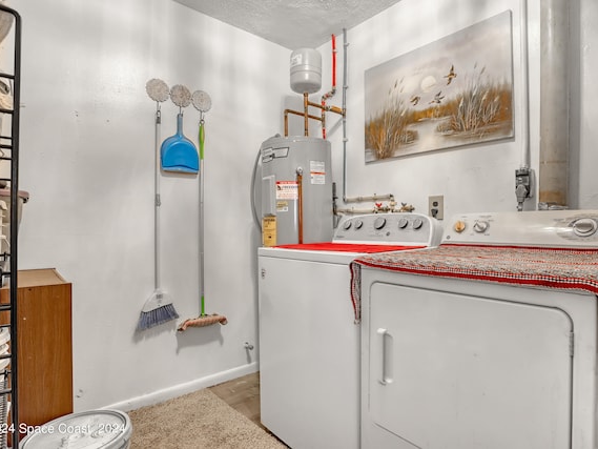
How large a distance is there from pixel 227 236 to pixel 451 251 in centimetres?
157

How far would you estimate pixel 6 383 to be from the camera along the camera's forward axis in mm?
624

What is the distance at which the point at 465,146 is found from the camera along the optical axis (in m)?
1.87

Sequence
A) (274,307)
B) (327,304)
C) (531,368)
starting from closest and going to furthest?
(531,368)
(327,304)
(274,307)

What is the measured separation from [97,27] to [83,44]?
129 millimetres

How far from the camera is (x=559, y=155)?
4.86 feet

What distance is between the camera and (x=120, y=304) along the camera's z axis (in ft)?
6.79

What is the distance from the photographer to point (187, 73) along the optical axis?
2.31 meters

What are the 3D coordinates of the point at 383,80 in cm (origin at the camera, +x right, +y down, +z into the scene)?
(55, -94, 228)

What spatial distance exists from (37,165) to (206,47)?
126cm

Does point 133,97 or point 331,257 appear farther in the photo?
point 133,97

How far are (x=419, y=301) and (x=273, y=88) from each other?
2.13 meters

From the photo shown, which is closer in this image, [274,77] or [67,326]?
[67,326]

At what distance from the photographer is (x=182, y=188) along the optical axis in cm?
230

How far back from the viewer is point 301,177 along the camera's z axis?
2148 mm

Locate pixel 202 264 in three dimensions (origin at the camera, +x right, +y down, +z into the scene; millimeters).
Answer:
(-634, 263, 2349)

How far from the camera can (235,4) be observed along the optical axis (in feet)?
7.39

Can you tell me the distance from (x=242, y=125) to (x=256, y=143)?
16 centimetres

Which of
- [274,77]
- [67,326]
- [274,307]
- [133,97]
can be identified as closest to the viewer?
[67,326]

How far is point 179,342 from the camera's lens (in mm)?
2284

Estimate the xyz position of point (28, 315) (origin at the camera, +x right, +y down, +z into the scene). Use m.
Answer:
(-0.84, 0.29, 1.14)

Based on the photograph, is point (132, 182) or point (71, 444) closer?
point (71, 444)

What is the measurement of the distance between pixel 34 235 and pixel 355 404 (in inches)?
68.3
